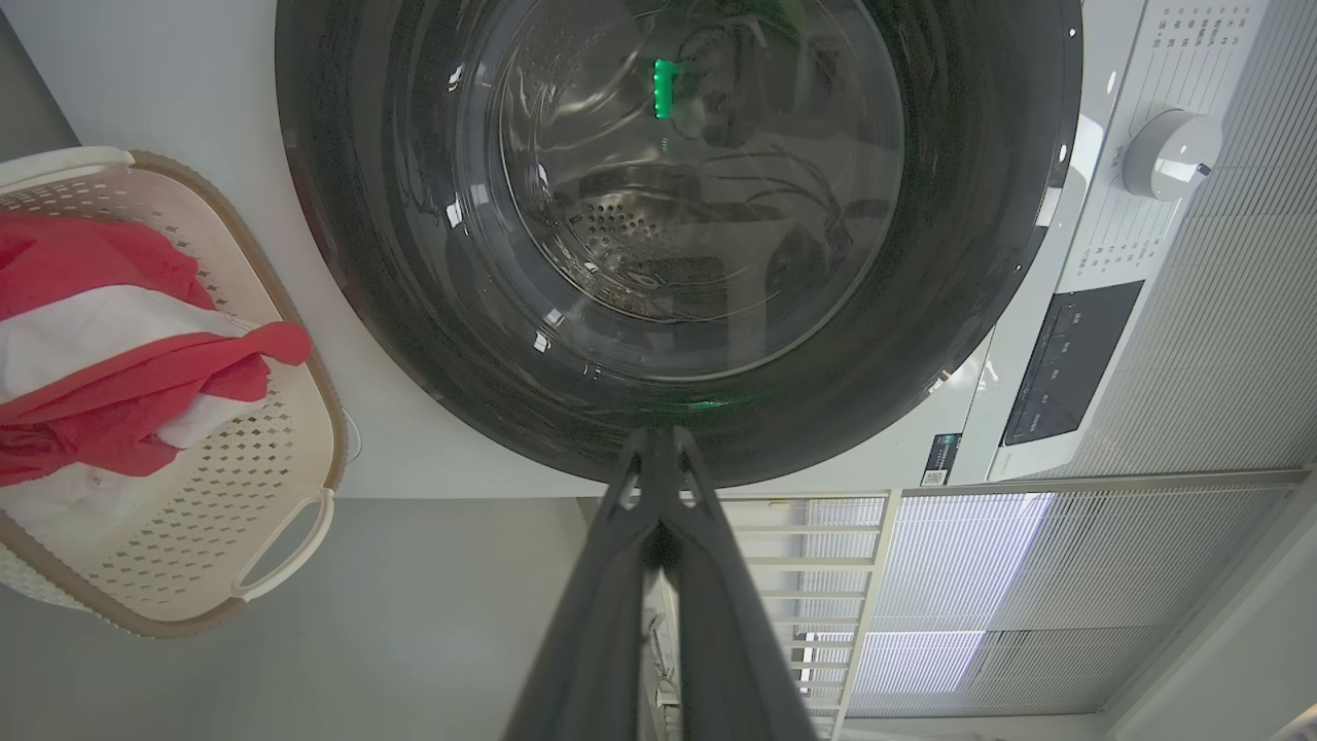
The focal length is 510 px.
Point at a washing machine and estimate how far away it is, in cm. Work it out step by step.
Position in the image: (770, 222)
Edges: (319, 247), (1168, 247)
Size in pixels = 1168 - 319 = 849 px
True size ≈ 65.0 cm
Distance from the camera = focal length × true size / size in pixels = 510 × 65.0 / 849 = 39.0 cm
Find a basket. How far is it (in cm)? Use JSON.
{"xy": [162, 579], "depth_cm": 34.2}
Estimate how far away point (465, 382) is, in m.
0.42
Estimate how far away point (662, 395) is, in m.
0.42
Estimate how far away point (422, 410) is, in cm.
48.7
